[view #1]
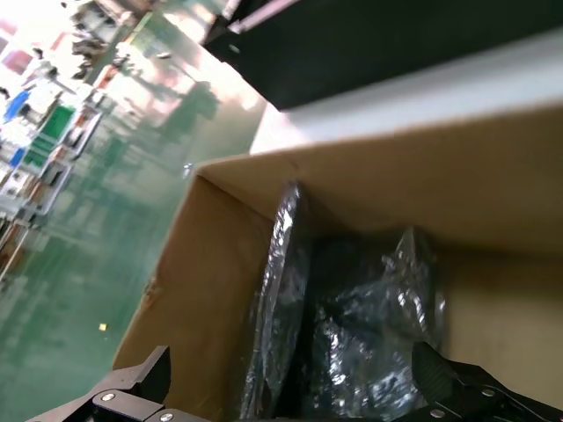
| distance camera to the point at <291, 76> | 47 centimetres |
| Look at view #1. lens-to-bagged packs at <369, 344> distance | 27 centimetres |
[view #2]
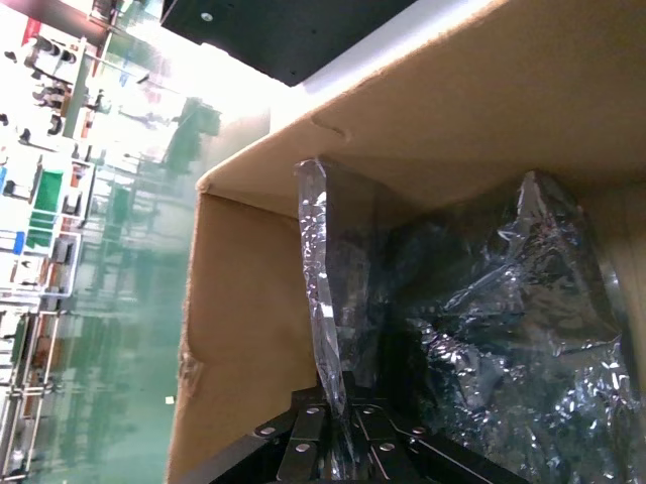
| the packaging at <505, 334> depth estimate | 21 centimetres |
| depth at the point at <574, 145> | 17 centimetres |
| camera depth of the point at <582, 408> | 18 centimetres |
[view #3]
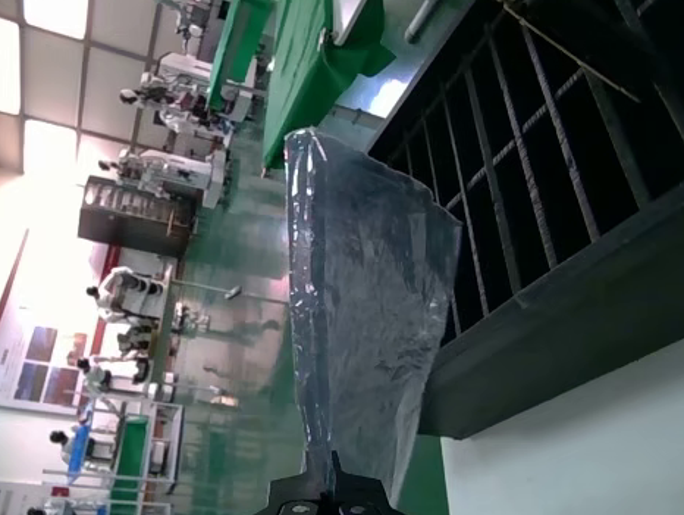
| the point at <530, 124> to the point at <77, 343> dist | 830 centimetres |
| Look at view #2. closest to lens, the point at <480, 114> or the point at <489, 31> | the point at <489, 31> |
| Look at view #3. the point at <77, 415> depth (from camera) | 711 centimetres |
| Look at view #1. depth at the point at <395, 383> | 24 centimetres |
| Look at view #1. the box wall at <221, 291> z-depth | 32 centimetres |
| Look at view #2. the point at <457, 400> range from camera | 23 centimetres |
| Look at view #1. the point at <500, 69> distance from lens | 33 centimetres |
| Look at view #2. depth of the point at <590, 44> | 12 centimetres |
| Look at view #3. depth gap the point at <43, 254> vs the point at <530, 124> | 756 centimetres |
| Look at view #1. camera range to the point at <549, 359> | 22 centimetres |
